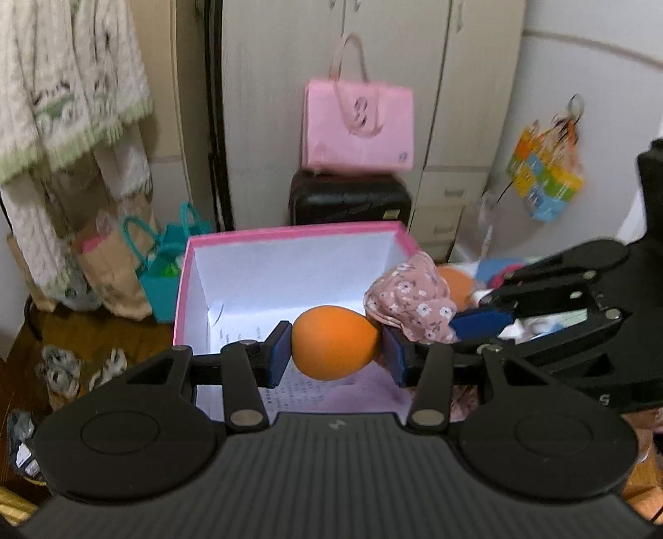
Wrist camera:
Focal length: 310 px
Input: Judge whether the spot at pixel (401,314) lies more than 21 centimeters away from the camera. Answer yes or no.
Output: No
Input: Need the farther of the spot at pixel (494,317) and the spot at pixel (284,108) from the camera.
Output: The spot at pixel (284,108)
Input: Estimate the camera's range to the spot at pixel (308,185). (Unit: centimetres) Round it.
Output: 87 centimeters
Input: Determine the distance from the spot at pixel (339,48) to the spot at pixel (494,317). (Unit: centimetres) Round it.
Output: 89 centimeters
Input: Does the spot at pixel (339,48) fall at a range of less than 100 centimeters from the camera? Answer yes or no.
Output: Yes
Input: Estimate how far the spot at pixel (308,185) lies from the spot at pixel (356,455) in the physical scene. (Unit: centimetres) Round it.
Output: 86 centimeters
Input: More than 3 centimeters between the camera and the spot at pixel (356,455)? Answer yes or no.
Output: Yes
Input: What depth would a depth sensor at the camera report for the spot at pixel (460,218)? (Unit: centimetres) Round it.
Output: 130 centimeters
